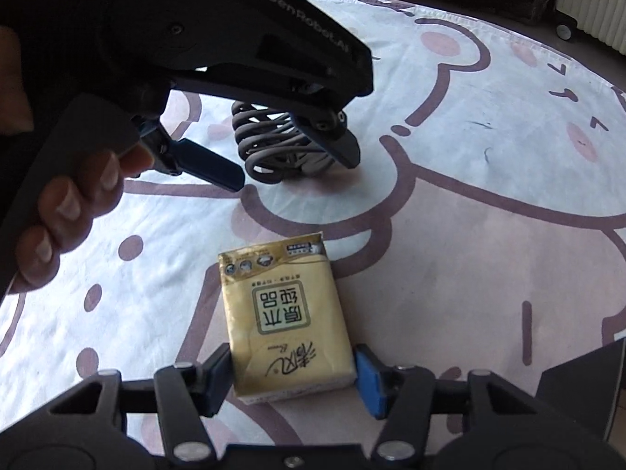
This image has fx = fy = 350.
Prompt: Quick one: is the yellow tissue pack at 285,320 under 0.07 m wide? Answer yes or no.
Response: yes

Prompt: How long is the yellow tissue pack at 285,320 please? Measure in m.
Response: approx. 0.07 m

